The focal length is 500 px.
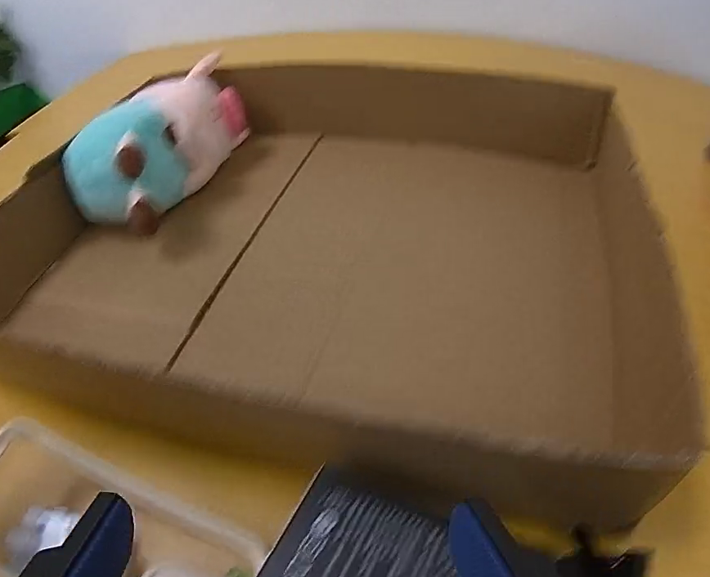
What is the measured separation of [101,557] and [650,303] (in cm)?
25.6

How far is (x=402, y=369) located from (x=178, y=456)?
12.8 centimetres

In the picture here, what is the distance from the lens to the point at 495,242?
34.6 centimetres

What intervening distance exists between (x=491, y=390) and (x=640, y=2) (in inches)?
33.12

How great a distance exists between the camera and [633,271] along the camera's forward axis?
26.6 cm

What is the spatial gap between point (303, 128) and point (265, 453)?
35.2 centimetres

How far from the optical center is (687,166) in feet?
1.507

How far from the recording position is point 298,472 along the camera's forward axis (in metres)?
0.228

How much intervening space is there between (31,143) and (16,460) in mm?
601

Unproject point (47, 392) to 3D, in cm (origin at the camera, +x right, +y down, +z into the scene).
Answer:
(-18.6, 5.9, 26.0)

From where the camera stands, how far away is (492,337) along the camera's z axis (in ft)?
0.927

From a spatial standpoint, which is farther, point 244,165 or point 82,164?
point 244,165

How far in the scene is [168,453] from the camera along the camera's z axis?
240mm

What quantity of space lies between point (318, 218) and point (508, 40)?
674 millimetres

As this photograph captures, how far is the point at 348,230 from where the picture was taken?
1.192 ft

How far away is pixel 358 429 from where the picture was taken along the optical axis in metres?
0.170

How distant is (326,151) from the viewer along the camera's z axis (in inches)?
17.91

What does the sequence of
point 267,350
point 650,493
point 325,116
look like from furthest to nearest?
point 325,116, point 267,350, point 650,493

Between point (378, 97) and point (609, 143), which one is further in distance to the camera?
point (378, 97)

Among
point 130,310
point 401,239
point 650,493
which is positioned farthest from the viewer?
point 401,239

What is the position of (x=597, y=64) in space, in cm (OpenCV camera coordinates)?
(41.7, -38.9, 72.5)

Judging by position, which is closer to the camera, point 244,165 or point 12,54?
point 244,165

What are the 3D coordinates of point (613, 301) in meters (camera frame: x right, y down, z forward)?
(0.169, 0.003, 0.298)
